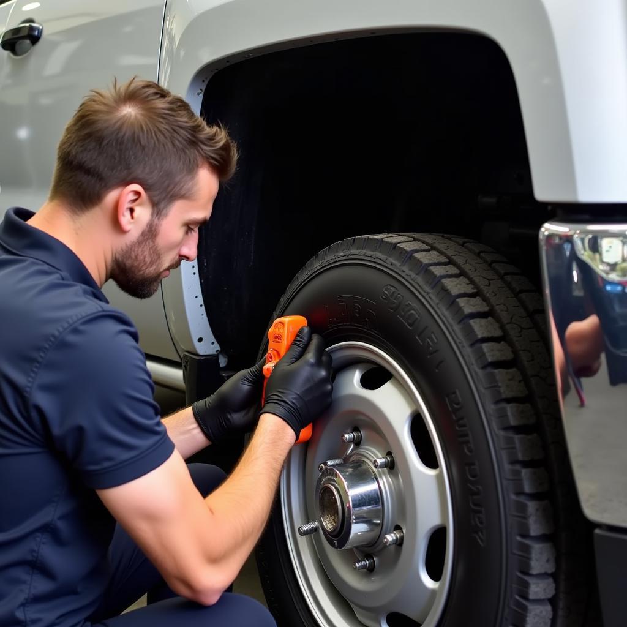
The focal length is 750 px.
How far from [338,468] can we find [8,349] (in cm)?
58

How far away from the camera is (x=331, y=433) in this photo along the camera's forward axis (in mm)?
1436

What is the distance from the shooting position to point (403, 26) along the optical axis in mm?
1120

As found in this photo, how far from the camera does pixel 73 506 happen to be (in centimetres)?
110

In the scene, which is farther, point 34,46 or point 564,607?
point 34,46

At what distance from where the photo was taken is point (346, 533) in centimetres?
126

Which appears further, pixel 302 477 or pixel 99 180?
pixel 302 477

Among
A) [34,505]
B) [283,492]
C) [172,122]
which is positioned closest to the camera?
[34,505]

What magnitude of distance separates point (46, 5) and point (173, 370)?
1151 millimetres

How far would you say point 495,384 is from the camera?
1050mm

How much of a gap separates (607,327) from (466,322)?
0.26 metres

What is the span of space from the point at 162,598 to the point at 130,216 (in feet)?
2.59

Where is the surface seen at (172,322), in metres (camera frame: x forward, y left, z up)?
(1.82, 0.34, -0.02)

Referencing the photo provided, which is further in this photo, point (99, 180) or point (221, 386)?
point (221, 386)

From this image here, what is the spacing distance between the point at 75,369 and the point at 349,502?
51 centimetres

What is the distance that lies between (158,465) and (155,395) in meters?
1.93

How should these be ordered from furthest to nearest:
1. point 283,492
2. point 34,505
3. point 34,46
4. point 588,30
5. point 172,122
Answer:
point 34,46 → point 283,492 → point 172,122 → point 34,505 → point 588,30

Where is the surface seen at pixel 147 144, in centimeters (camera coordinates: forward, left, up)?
(122, 27, 27)

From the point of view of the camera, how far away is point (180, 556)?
1.08 meters

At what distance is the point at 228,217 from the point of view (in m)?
1.74

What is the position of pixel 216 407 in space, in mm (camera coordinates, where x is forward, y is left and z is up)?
(1623, 209, -202)

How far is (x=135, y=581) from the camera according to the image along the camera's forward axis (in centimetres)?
146

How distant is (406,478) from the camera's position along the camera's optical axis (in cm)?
119
